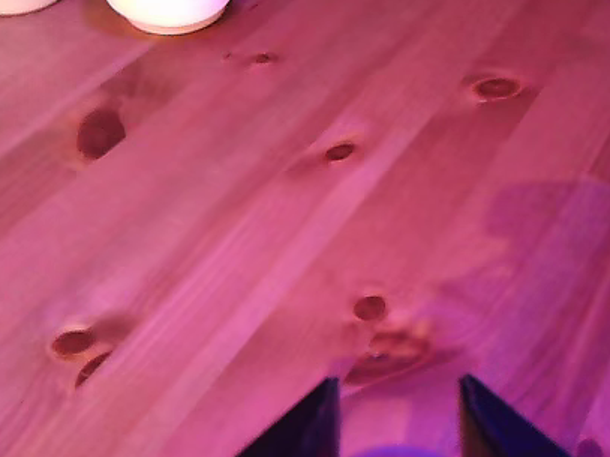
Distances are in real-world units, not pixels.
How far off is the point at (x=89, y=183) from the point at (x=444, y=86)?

About 21.5 cm

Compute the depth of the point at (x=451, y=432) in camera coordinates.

About 26.8 cm

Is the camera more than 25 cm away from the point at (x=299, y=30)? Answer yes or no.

Yes

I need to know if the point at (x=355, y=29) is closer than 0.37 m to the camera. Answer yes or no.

No

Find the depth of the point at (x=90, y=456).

About 27.3 cm

